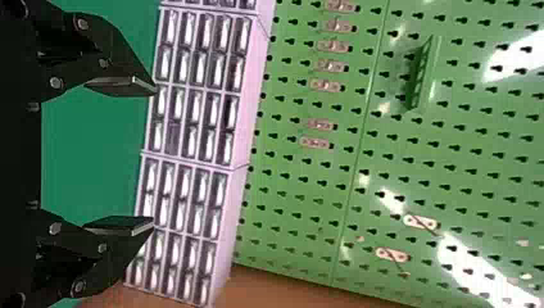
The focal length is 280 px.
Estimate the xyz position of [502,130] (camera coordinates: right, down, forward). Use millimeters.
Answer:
(549, -63, 657)

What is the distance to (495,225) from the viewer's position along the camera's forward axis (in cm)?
67.6

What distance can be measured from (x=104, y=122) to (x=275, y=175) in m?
0.417

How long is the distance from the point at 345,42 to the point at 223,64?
12.74 inches

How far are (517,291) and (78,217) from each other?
3.290 ft

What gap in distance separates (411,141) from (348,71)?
0.247 meters

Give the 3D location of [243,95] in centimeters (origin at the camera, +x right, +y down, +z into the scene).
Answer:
(-6.5, -13.3, 60.3)

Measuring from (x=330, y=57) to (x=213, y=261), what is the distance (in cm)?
58.4

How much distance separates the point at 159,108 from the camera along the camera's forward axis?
0.626 metres

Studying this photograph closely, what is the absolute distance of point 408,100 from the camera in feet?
2.212

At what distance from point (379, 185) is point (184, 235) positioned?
1.632ft

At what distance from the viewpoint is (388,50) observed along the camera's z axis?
27.02 inches

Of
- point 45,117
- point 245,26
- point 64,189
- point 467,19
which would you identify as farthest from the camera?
point 467,19

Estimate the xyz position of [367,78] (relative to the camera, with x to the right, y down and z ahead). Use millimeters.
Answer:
(239, -197, 699)

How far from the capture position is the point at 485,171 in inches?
26.36

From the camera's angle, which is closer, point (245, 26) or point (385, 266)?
point (245, 26)

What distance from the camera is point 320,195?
74.0cm

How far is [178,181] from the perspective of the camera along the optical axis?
0.631 meters

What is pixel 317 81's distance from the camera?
71.8 cm

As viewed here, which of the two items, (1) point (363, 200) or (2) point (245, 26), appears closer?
(2) point (245, 26)

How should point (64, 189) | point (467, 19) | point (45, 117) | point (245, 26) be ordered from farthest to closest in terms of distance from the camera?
1. point (467, 19)
2. point (245, 26)
3. point (64, 189)
4. point (45, 117)

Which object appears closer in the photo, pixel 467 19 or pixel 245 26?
pixel 245 26

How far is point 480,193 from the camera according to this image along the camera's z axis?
2.214ft
